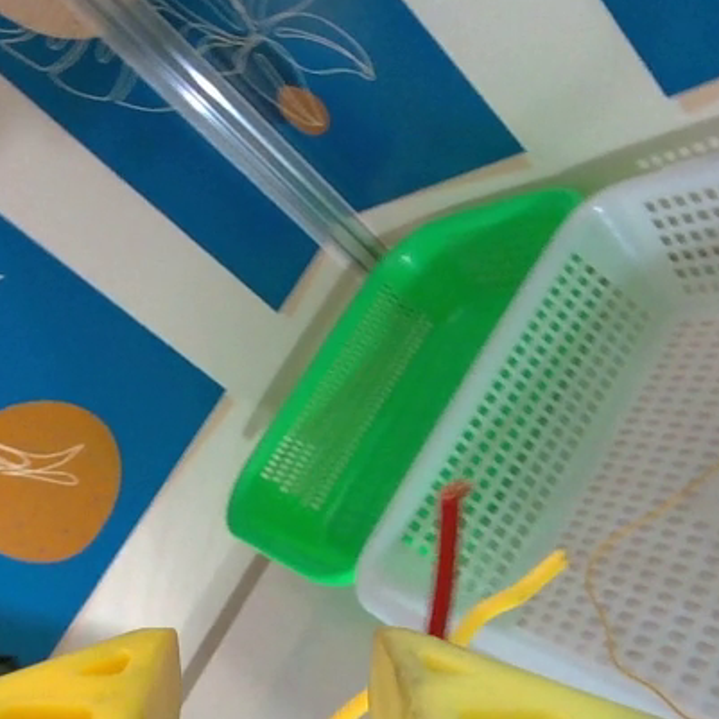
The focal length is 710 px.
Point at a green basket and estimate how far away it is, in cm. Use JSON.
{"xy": [318, 481], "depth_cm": 71.2}
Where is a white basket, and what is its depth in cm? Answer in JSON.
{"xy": [630, 366], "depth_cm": 51.0}
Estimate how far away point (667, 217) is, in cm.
47.4
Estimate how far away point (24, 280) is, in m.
0.687
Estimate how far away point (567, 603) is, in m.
0.442
